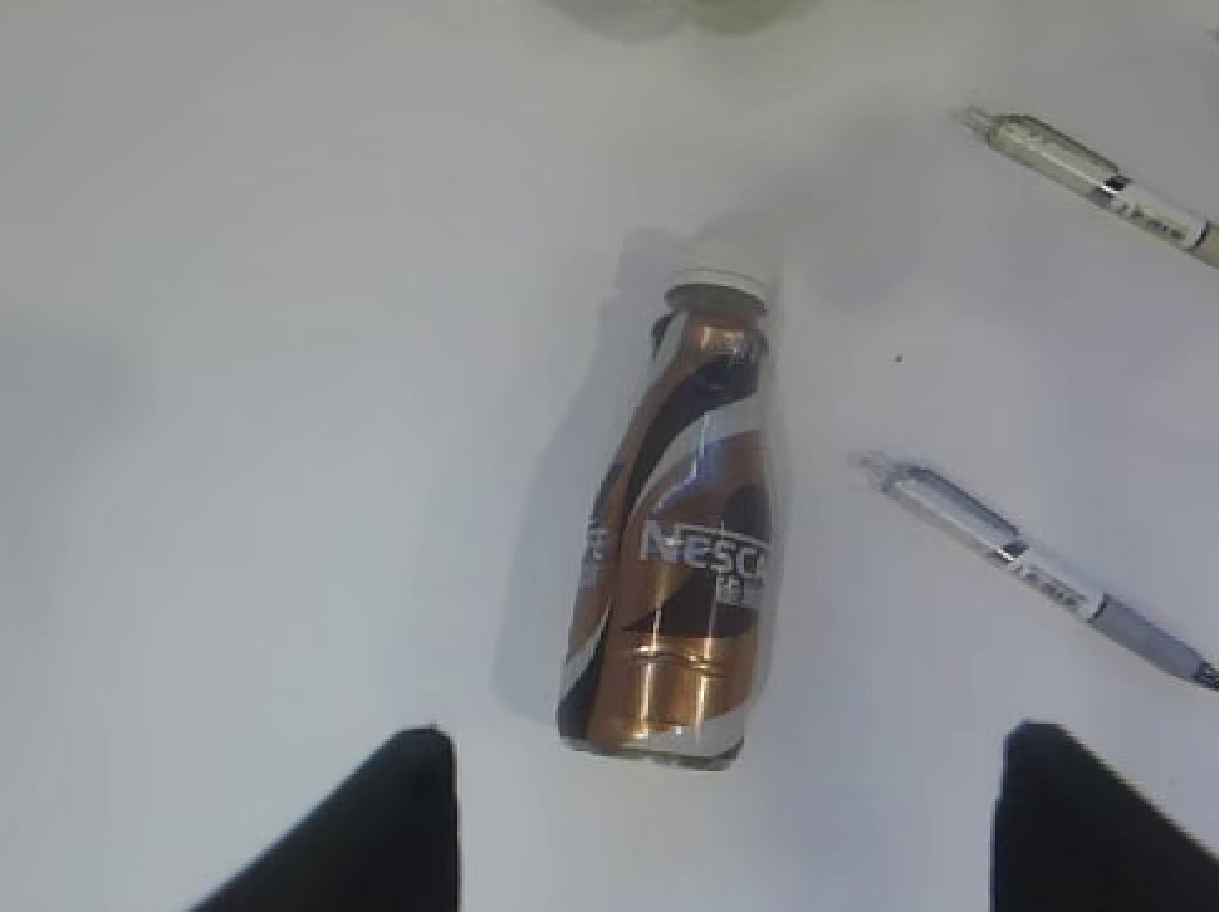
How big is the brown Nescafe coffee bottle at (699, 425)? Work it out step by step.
Real size ≈ 16.9 cm
Edge pixels: (648, 758), (727, 244)
Apparent size = √((727 - 648)² + (758 - 244)²) = 520 px
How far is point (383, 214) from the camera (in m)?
0.415
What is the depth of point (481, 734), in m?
0.399
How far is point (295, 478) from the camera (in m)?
0.401
